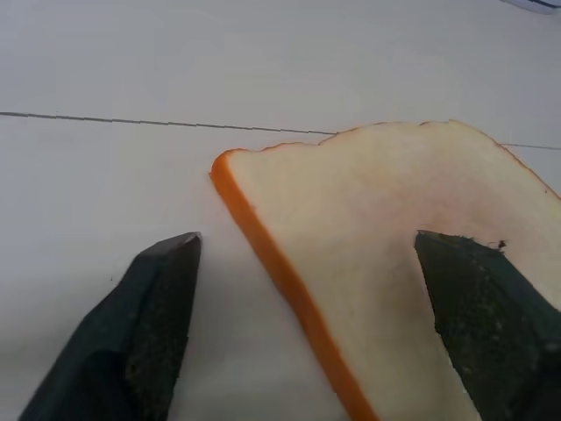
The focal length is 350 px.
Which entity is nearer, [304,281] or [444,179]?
[304,281]

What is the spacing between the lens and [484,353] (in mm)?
70

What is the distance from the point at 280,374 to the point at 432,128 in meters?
0.127

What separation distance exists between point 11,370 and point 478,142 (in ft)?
0.621

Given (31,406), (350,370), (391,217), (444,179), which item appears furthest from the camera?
(444,179)

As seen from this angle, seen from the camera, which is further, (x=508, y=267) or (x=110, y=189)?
(x=110, y=189)

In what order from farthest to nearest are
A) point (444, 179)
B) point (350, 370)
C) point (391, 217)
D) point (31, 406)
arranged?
point (444, 179) > point (391, 217) > point (350, 370) > point (31, 406)

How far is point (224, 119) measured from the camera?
13.4cm

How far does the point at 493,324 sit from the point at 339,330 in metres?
0.034

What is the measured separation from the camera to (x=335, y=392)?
92 millimetres

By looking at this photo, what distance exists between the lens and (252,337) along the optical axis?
0.093 metres

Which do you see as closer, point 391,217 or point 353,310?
point 353,310

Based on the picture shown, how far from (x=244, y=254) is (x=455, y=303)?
0.058 meters

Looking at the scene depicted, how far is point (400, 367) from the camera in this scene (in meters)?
0.091

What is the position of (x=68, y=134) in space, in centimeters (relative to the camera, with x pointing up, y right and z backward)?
(2.6, -6.9, -11.2)

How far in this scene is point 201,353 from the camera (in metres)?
0.086

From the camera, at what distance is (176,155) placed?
11.8 centimetres

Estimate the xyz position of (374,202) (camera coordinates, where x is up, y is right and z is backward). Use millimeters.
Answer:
(4, 32, -117)

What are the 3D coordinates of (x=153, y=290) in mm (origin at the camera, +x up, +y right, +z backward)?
(-15, -25, -68)

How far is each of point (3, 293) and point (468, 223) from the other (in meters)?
0.141

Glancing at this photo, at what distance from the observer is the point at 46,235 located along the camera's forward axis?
0.297ft

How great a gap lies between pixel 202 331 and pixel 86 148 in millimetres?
70

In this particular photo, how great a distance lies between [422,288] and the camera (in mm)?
103
